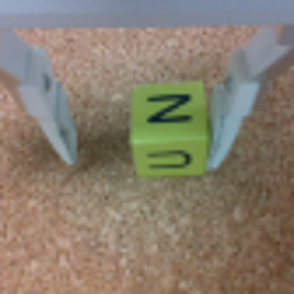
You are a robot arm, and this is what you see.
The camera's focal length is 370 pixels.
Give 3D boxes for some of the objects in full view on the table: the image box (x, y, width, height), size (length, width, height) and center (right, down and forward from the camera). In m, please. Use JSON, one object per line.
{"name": "green letter cube", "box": [130, 80, 80, 95], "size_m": [0.037, 0.036, 0.034], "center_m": [0.011, -0.008, 0.187]}

